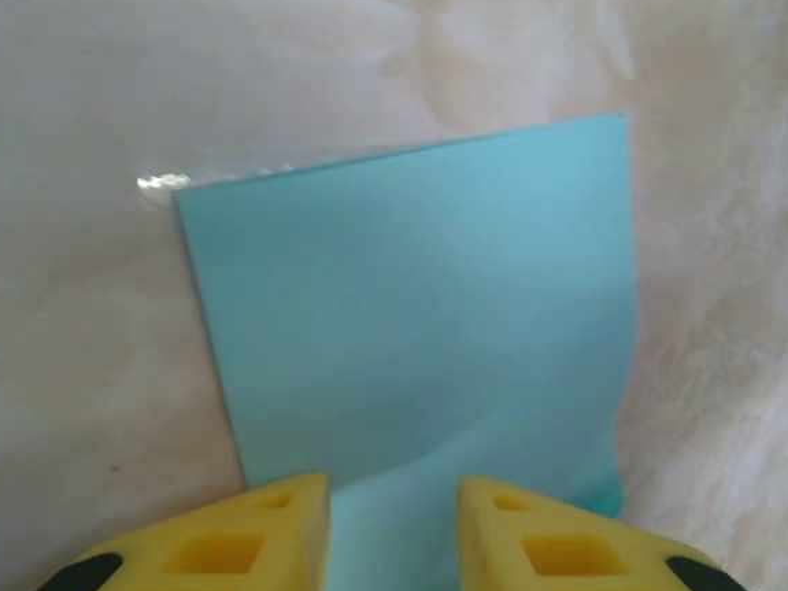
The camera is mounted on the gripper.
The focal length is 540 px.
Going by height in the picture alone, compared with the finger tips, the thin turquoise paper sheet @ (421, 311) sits higher.
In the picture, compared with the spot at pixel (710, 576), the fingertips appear higher.
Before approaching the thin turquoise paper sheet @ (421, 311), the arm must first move 0.00 m right and 0.03 m up.
